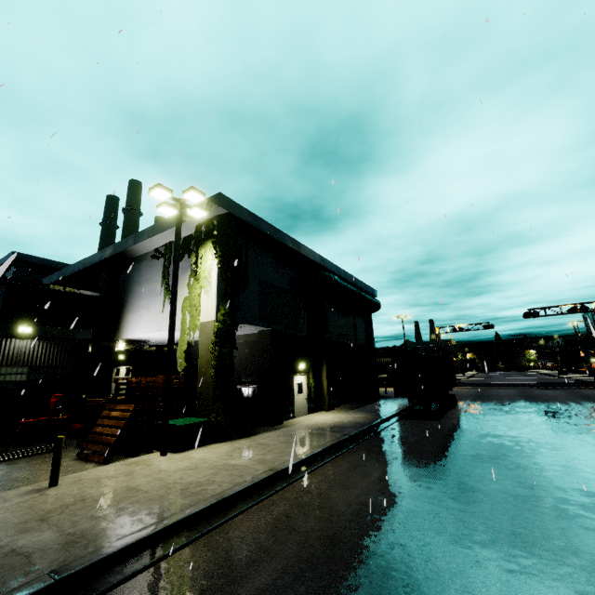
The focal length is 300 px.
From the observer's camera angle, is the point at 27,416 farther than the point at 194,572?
Yes

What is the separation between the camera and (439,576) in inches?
166

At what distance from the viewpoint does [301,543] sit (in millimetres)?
5184

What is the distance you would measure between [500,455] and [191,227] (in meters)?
15.8

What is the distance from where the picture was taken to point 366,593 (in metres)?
3.96

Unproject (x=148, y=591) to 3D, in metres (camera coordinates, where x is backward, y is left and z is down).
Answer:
(-4.16, 2.08, 4.11)

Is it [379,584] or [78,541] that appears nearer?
[379,584]

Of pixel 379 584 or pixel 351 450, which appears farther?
pixel 351 450

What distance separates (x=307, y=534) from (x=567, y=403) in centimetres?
2522

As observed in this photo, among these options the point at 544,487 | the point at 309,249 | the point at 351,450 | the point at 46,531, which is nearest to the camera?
the point at 46,531

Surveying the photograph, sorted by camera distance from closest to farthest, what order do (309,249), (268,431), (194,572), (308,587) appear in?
(308,587) → (194,572) → (268,431) → (309,249)

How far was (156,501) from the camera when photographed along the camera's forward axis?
650 centimetres

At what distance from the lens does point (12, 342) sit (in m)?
14.4

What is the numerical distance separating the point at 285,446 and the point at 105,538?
660cm

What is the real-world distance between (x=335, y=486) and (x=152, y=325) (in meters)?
12.6

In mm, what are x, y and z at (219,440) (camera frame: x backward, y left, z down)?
(-11812, 3082, 5666)

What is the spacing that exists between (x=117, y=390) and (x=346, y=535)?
10.9 metres

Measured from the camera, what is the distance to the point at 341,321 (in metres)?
25.6

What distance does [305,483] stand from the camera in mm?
2117

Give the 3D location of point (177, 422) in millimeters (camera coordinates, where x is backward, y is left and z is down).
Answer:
(-11102, 4493, 4666)

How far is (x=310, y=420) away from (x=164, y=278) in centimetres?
1121

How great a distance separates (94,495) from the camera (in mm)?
7008

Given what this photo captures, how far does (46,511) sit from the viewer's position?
6207 millimetres
